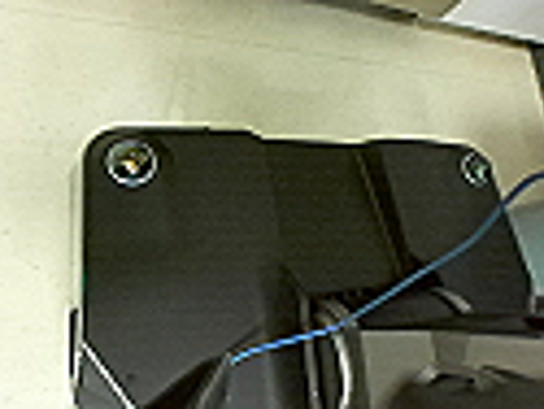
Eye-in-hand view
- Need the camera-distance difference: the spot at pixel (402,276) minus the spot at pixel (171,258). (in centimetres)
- 10.5 cm
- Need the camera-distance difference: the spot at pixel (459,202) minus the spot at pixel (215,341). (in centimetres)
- 19.8 cm
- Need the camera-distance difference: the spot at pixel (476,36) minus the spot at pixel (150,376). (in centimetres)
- 81.3 cm
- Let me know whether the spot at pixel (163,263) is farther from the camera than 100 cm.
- no
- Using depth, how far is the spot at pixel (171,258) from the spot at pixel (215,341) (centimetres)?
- 10.3 cm
